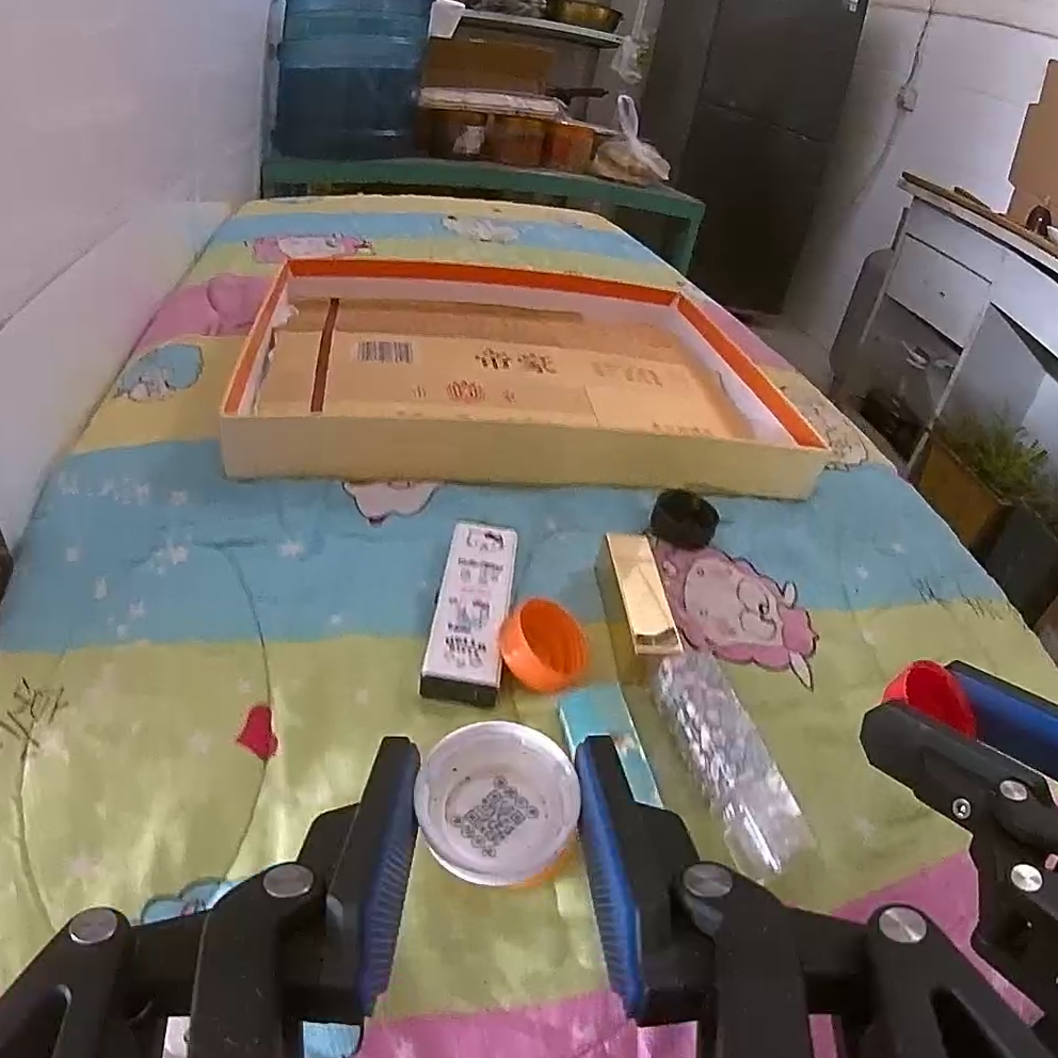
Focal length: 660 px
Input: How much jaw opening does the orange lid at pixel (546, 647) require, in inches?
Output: 1.2 in.
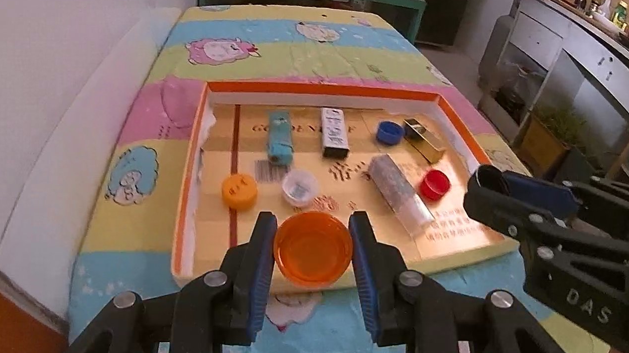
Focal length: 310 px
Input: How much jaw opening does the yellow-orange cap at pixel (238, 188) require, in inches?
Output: 1.2 in.
